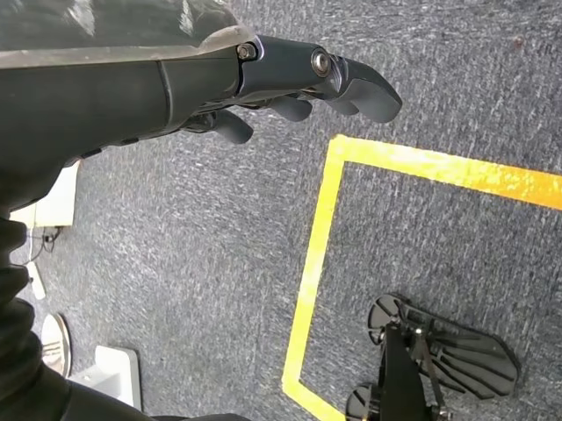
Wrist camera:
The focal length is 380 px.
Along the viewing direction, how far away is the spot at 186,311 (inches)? Somewhere near 37.2 inches.
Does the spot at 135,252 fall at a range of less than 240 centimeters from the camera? Yes.
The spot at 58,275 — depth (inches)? 53.6 inches or so.
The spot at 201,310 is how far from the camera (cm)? Close to 91.3 centimeters.
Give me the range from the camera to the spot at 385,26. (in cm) 58.9 centimeters, roughly.
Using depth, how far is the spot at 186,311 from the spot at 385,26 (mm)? Approximately 762 millimeters.
